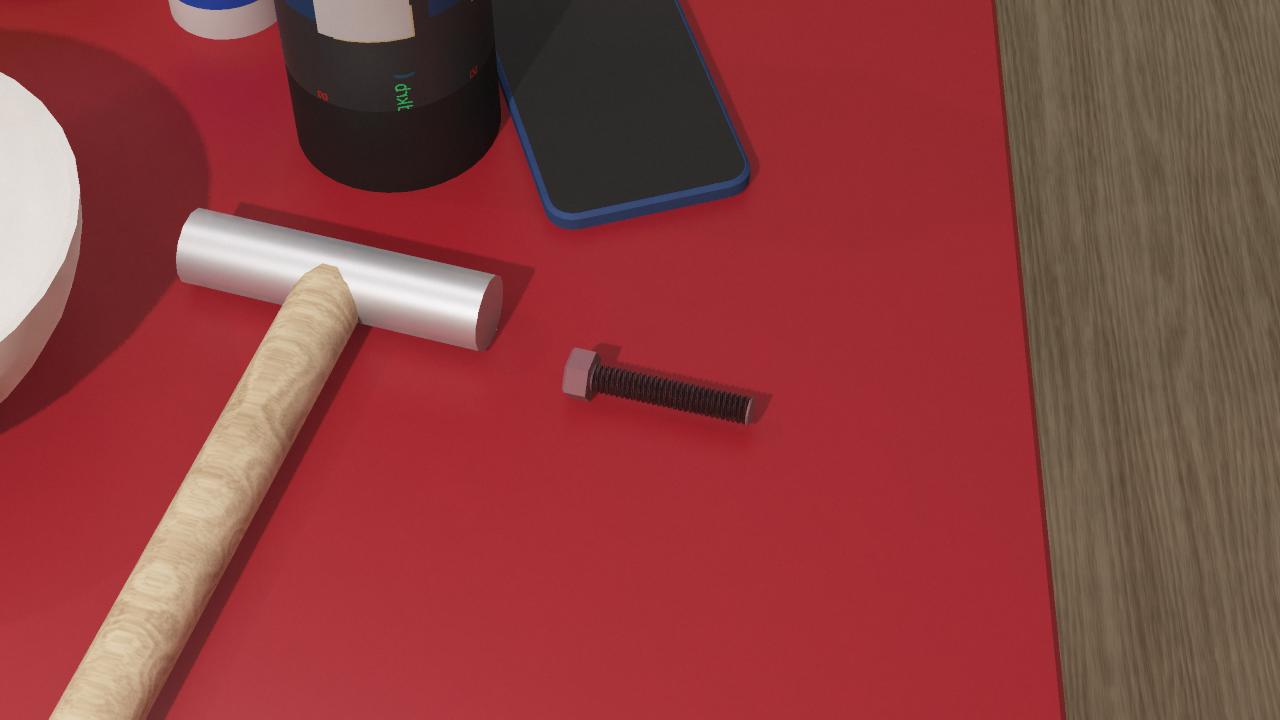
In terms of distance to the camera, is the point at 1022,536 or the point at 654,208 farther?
the point at 654,208

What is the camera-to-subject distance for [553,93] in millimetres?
919

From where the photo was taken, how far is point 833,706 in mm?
750

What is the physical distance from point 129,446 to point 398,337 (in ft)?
0.322

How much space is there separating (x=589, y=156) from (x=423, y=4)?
0.305 ft

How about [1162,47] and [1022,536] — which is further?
[1162,47]

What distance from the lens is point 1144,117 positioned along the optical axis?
2.253m

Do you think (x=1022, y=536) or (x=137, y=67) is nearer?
(x=1022, y=536)

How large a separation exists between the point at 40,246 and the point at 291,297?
0.295 feet

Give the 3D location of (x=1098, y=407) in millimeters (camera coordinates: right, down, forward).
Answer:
(375, 39, 2030)

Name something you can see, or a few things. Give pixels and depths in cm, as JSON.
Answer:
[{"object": "hammer", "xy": [260, 423], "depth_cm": 79.7}]

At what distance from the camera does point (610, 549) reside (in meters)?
0.791

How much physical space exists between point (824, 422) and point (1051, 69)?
153.6 cm

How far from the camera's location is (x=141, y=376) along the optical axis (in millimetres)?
843

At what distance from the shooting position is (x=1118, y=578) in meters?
1.917

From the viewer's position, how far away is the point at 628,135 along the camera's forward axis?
90.4 cm

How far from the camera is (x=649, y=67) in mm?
927

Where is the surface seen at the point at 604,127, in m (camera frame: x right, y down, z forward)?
(-0.013, -0.085, 0.907)
